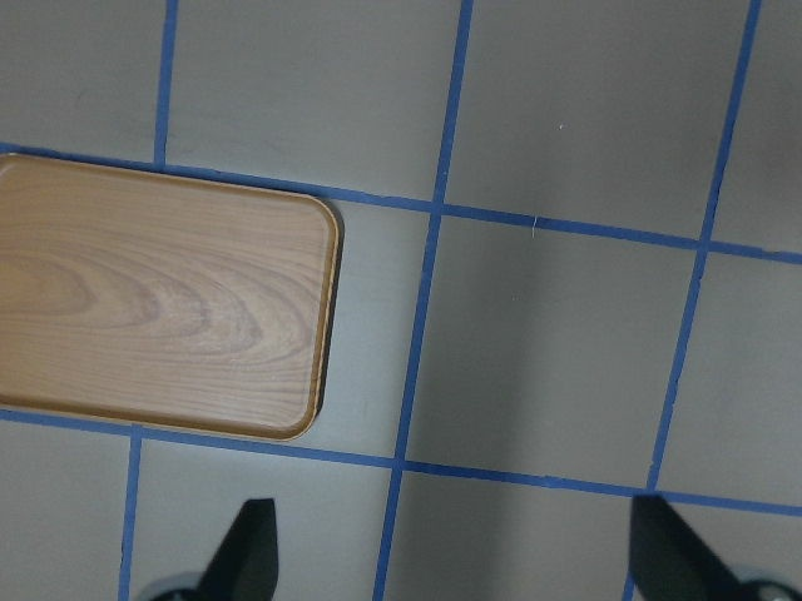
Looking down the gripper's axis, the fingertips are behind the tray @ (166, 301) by 35.4 cm.
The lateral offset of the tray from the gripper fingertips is 22.2 cm left.
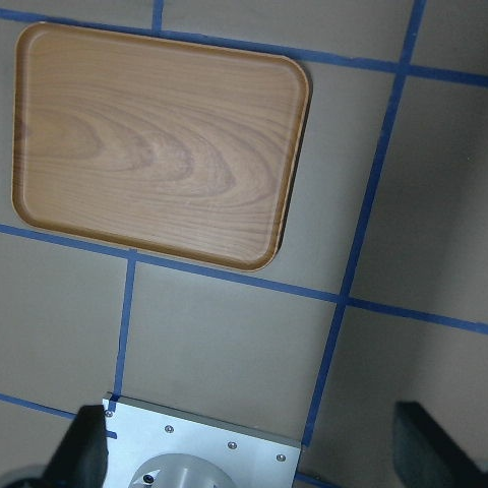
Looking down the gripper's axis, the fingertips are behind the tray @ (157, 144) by 35.3 cm.
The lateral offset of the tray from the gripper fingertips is 6.9 cm left.
